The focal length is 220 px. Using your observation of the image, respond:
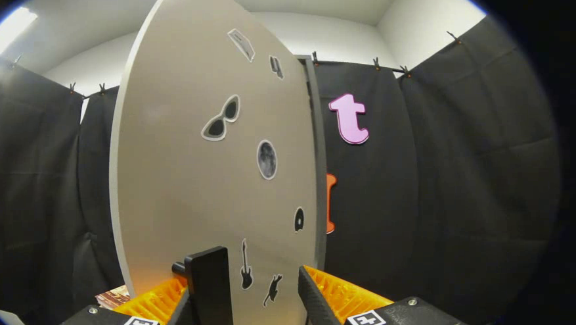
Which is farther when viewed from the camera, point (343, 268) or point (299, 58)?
point (343, 268)

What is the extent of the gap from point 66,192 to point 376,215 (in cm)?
149.7

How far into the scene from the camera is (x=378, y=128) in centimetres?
95.0

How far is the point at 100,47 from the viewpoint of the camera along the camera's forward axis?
1203mm

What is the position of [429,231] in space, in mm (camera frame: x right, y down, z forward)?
(675, 334, 792)

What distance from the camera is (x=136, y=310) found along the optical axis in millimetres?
63

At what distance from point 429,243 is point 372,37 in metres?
1.864

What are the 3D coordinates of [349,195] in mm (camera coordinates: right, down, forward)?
(265, 153, 890)

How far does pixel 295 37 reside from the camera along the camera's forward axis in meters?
1.392

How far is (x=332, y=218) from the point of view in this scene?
0.870m

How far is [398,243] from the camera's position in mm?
843

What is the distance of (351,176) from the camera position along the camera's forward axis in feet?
2.966

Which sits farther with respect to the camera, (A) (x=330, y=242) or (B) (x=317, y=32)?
(B) (x=317, y=32)

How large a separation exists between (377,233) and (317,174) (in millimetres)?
676

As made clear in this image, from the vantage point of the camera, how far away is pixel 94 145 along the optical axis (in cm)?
80.8

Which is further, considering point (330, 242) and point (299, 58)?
point (330, 242)

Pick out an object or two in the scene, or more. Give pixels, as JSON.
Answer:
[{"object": "grey door", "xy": [192, 153]}]

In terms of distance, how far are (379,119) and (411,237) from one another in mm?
649
